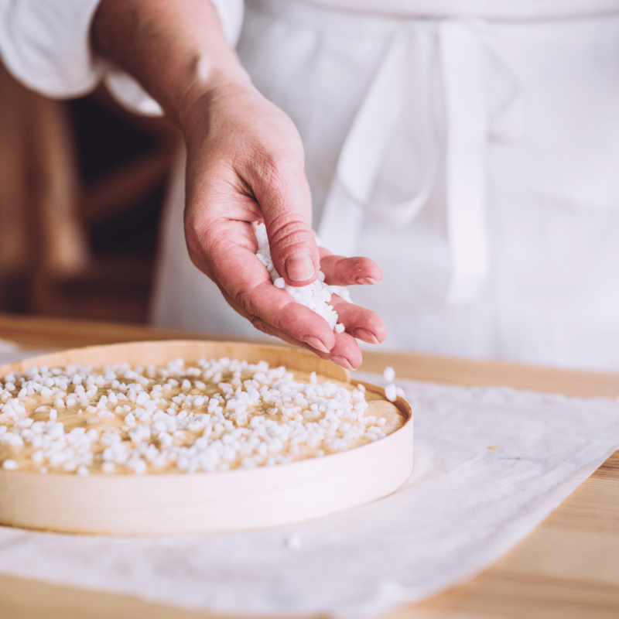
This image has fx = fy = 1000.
depth to the apron tie at pixel (459, 152) (inches) = 27.6
